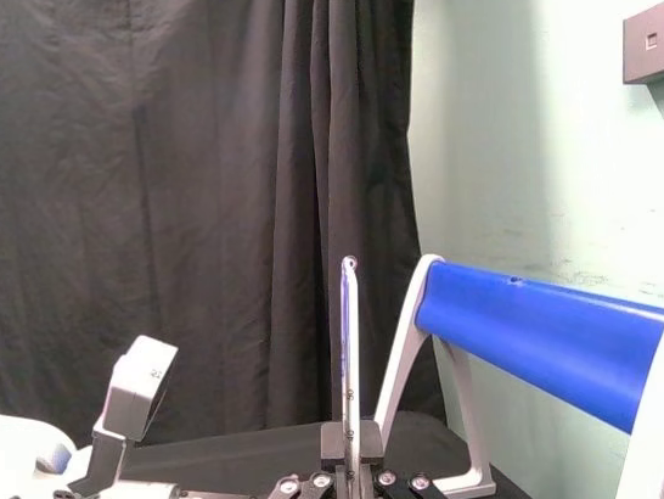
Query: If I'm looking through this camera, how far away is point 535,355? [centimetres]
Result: 32.7 cm.
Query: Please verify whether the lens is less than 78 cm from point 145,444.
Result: No.
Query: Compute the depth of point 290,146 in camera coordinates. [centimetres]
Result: Around 102.0 cm.
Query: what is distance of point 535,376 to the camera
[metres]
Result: The camera is 0.322 m from point 535,376.
